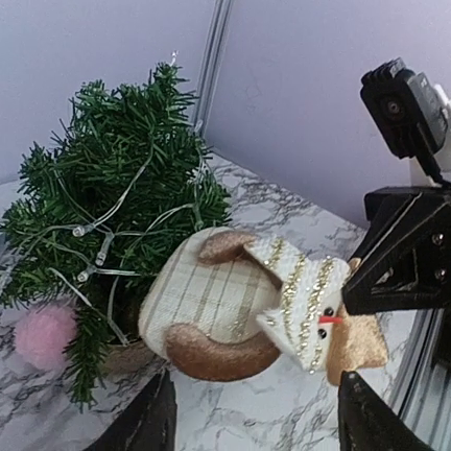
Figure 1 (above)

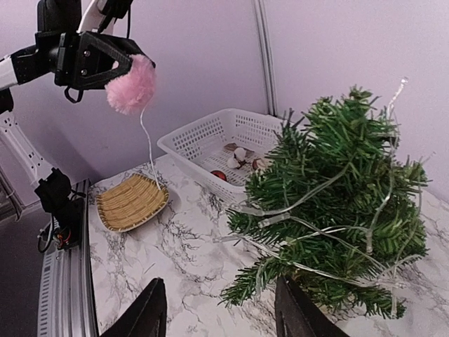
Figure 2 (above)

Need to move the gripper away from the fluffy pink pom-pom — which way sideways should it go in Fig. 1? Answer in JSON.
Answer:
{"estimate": "right"}
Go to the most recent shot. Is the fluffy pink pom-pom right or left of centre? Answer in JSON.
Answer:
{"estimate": "left"}
